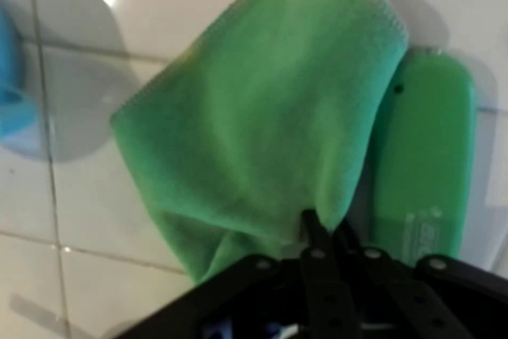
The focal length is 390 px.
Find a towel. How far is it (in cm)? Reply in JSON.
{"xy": [243, 127], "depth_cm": 16.6}
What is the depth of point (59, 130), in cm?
19.7
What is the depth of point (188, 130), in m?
0.171
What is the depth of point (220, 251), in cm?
17.9
